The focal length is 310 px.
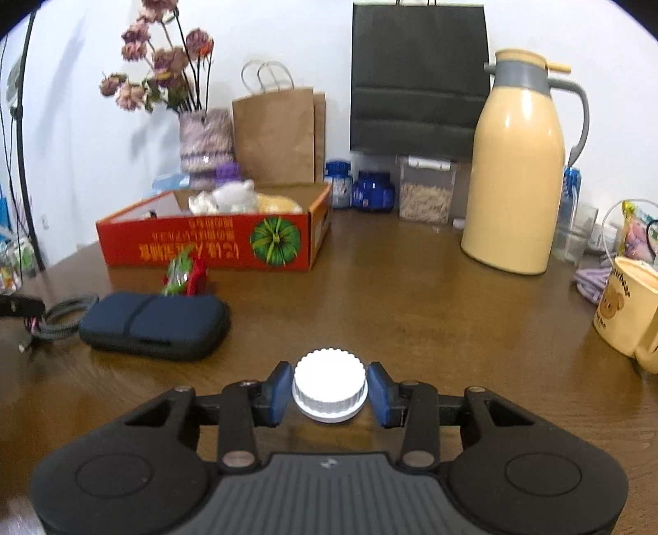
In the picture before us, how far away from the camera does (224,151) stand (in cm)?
61.1

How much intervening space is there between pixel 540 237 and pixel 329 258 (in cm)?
28.7

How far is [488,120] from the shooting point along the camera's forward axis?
0.32 meters

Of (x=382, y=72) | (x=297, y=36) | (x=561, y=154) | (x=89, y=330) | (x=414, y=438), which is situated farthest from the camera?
(x=297, y=36)

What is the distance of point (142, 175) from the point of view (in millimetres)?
791

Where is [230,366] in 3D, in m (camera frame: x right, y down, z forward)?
(-0.073, 0.050, 0.212)

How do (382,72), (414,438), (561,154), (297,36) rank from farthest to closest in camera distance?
1. (297,36)
2. (382,72)
3. (561,154)
4. (414,438)

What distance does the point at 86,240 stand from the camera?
1.01 m

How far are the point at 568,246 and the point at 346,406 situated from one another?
1.639 ft

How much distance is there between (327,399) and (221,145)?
2.154ft

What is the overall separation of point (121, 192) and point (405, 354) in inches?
42.47

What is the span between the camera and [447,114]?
17.19 inches

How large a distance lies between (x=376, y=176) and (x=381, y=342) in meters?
0.44

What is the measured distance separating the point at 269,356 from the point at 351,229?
0.34 m

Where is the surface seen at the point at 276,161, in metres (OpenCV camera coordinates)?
(-0.114, -0.286, 0.594)

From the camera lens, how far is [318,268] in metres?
0.36

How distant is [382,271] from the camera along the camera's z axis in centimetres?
35.5

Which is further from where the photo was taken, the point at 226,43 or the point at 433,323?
the point at 226,43

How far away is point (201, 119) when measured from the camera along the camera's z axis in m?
0.54

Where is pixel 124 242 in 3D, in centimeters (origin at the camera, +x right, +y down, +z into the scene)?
(-28.5, -7.6, 35.0)

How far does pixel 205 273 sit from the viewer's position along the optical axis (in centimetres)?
28.0

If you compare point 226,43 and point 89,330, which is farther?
point 226,43

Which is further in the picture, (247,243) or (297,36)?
(297,36)
